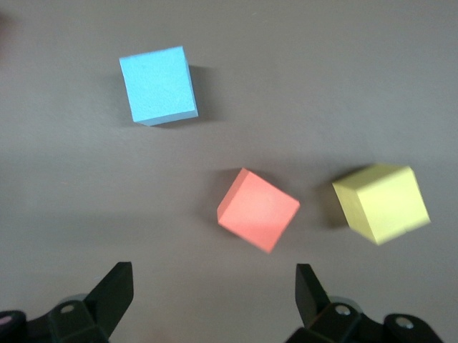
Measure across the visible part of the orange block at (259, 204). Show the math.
Real size ~ 6.3 cm
Edges: (239, 237), (272, 185)
Size in pixels = sqrt((272 - 239)**2 + (237 - 185)**2) = 62 px
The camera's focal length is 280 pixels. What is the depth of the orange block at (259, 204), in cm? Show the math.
Distance from the camera = focal length * real size / size in pixels = 280 * 6.3 / 62 = 28.5 cm
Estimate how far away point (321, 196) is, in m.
0.34
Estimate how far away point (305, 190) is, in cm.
34.2
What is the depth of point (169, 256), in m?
0.34
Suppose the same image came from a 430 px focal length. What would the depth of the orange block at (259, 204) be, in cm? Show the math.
Distance from the camera = focal length * real size / size in pixels = 430 * 6.3 / 62 = 43.7 cm
